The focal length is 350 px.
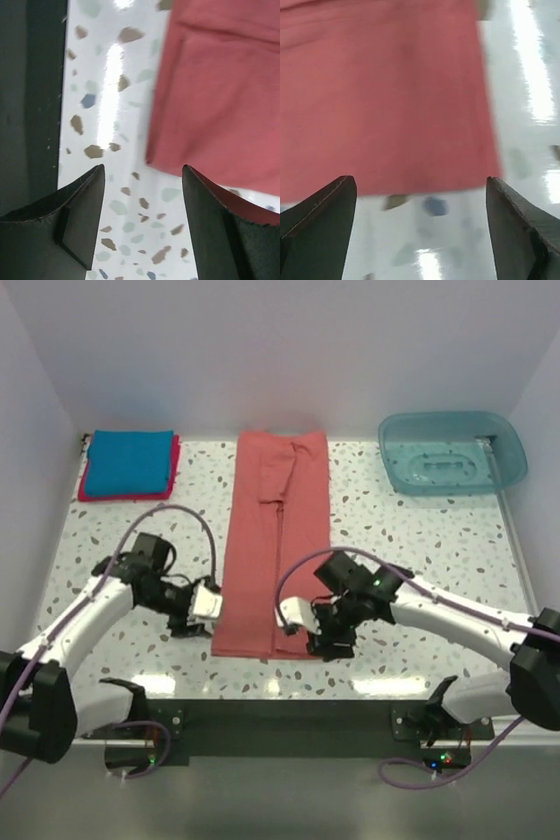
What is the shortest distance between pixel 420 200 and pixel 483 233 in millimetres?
45

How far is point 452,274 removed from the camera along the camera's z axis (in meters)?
0.223

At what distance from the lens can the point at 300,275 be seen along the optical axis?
90 mm

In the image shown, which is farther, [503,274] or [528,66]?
[528,66]

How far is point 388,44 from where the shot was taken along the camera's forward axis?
0.228 metres

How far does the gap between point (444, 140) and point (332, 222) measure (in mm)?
119

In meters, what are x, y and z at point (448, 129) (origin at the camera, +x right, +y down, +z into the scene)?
(0.018, -0.007, 0.222)

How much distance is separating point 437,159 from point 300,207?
125 mm

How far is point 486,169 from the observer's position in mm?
219

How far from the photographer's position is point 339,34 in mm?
233

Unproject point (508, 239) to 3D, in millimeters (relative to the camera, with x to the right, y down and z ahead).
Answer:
(27, 30, 105)

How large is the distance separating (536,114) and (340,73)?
5.18 inches

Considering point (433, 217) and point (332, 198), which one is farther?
point (433, 217)

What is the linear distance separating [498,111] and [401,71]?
6.9cm

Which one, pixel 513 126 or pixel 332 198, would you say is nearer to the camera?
pixel 332 198

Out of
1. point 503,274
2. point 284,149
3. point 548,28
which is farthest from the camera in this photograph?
point 284,149

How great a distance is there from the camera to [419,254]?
0.226m

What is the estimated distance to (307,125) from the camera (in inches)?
9.32

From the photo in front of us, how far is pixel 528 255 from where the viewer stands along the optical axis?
0.272ft

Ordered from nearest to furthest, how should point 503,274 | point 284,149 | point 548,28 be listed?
point 503,274 < point 548,28 < point 284,149

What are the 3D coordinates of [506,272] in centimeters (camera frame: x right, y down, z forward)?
(2.7, 4.2, 10.9)

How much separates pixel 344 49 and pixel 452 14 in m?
0.075

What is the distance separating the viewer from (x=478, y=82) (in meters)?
0.219
